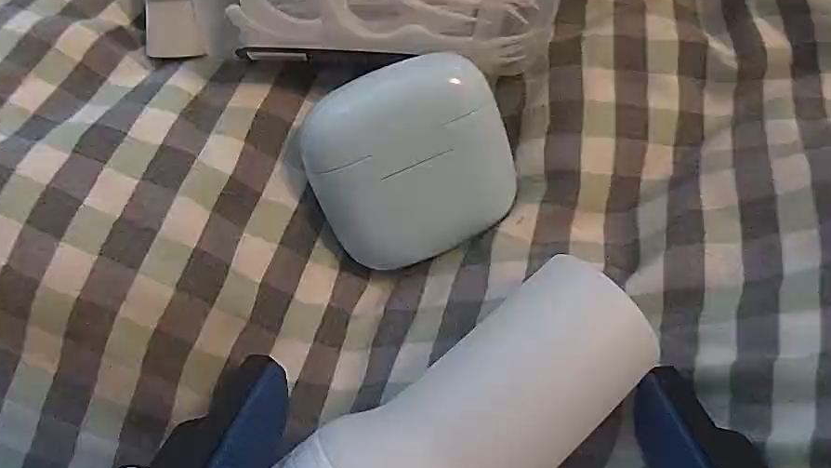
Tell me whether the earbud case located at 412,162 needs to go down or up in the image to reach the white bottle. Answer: Down.
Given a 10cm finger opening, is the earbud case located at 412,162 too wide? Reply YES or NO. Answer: NO.
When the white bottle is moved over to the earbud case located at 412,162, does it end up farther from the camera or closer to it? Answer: Farther.
